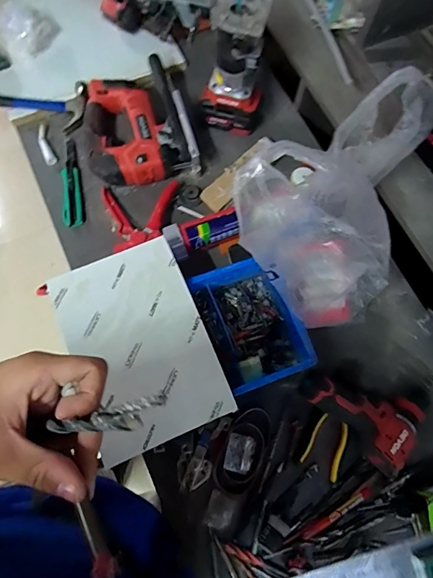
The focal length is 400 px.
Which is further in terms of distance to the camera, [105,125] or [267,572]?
[105,125]

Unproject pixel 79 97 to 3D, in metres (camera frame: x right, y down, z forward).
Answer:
(-0.279, -0.389, 0.815)

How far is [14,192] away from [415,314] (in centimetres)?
168.8

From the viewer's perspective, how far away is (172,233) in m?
0.72

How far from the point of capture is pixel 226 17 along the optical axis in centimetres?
62.3

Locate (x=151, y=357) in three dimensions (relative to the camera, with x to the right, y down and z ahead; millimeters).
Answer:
(-99, 104, 610)

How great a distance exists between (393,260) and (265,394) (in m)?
0.36

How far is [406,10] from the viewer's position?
749 millimetres

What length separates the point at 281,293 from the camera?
625 mm

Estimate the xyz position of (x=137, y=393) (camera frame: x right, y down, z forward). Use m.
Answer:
(-0.116, 0.153, 0.591)

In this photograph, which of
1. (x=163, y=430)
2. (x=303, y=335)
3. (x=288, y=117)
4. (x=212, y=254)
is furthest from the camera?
(x=288, y=117)

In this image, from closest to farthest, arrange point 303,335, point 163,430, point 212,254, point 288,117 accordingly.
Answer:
point 163,430
point 303,335
point 212,254
point 288,117

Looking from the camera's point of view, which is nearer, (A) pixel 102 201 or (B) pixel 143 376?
(B) pixel 143 376

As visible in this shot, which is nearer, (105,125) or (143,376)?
(143,376)

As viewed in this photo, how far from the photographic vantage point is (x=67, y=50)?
88.9cm

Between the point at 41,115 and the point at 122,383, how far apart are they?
0.59m

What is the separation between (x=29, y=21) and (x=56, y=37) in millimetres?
61

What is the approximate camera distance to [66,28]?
34.55 inches

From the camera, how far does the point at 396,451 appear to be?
0.61m

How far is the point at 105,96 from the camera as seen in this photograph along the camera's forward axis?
2.612 feet

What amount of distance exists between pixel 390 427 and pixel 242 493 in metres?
0.25

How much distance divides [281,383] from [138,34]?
0.79m

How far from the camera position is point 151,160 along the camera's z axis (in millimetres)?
745
